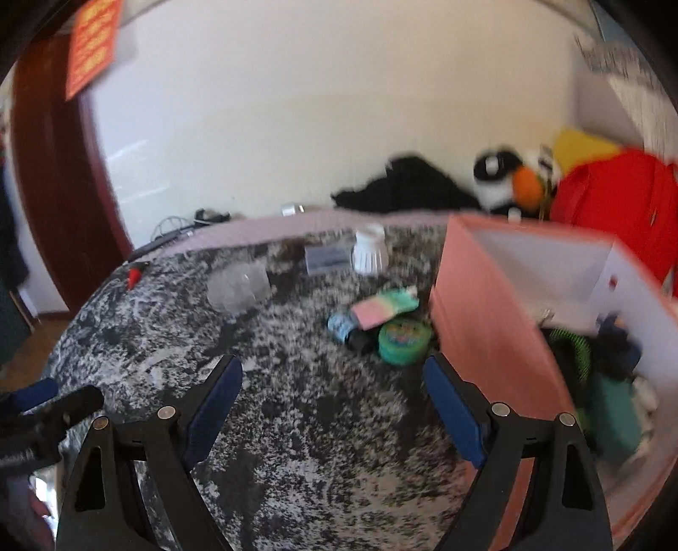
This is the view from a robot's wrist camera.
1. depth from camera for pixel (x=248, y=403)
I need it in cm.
23.8
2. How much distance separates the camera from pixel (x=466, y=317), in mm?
209
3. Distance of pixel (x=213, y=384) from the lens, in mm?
85
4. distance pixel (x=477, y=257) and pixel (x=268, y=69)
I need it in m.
0.690
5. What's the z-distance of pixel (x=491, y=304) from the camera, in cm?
16.7
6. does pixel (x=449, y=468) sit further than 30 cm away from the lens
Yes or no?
No
